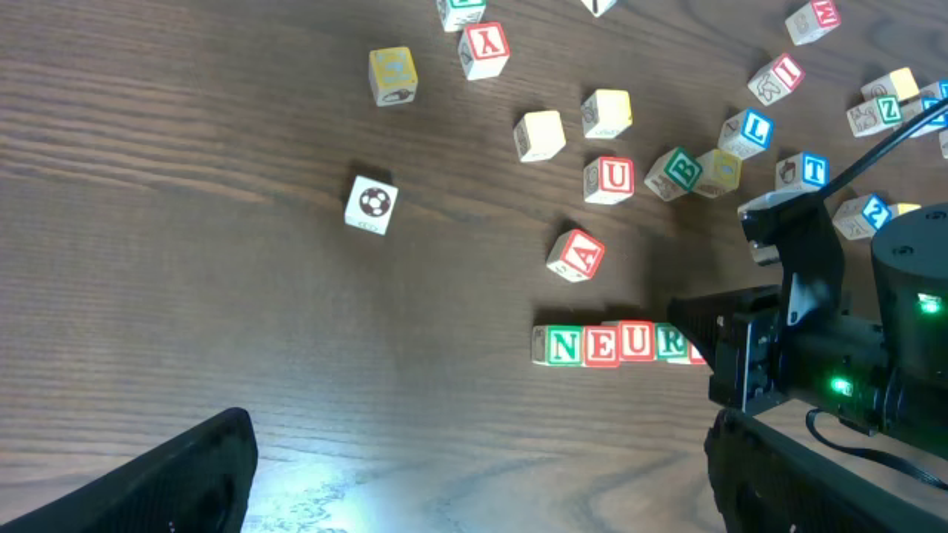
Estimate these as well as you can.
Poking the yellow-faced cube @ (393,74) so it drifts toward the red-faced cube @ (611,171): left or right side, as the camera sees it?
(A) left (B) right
A
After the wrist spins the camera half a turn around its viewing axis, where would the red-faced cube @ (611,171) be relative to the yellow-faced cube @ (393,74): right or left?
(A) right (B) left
B
